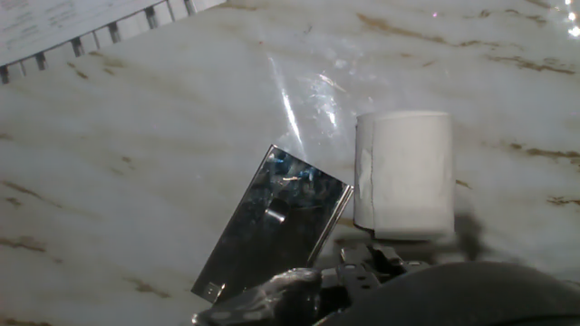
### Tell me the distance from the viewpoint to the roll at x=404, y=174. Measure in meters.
0.380

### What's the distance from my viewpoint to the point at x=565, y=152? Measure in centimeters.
42.4

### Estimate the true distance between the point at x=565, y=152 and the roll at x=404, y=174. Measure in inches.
7.3

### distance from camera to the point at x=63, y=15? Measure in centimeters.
45.7

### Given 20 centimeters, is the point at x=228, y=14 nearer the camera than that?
no

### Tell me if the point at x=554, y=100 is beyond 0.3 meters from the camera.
yes

